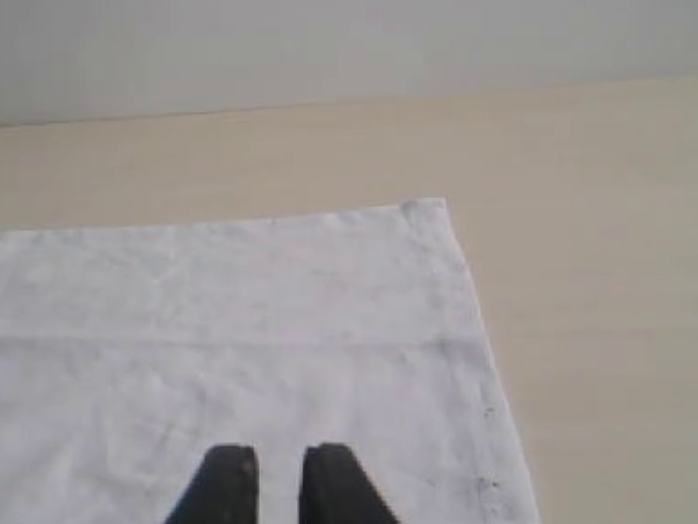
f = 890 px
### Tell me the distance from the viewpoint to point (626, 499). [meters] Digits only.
0.356

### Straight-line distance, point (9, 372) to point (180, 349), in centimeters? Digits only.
8.2

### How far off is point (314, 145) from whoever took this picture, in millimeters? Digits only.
616

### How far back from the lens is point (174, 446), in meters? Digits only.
0.377

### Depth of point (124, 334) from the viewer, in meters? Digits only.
0.443

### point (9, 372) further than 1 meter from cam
no

